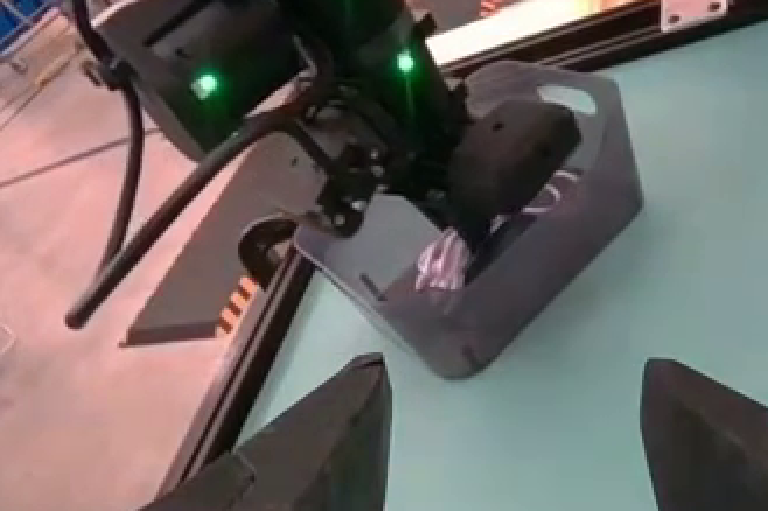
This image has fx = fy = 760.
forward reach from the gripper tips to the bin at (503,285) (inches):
12
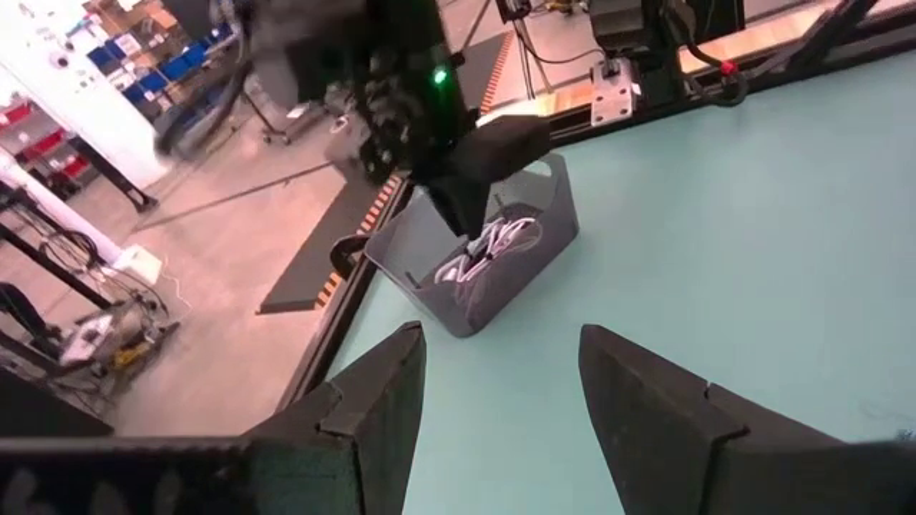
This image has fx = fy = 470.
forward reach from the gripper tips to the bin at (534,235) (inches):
13
